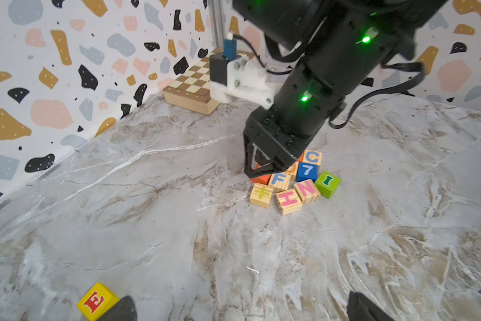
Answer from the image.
From the camera's perspective, is 'to the right of the block seen at (98,300)' a wrong description of where the cube seen at (307,170) is?
Answer: no
Which direction, left or right, in the image should the cube seen at (307,170) be carried to place it onto the block seen at (98,300)?
Answer: left
